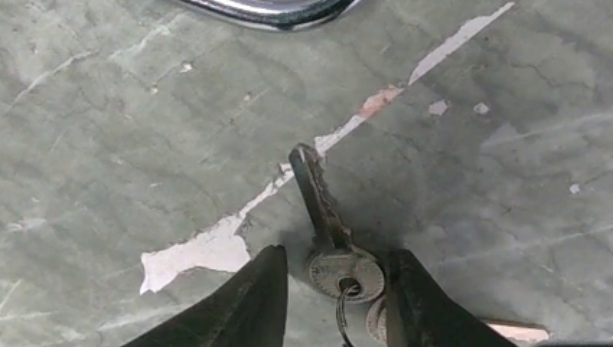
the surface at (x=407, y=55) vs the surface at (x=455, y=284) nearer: surface at (x=407, y=55)
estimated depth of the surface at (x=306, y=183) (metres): 0.142
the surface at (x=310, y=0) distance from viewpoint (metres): 0.114
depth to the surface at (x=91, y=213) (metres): 0.156
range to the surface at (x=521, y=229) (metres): 0.140
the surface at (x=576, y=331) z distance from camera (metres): 0.155
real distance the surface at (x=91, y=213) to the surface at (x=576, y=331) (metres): 0.125
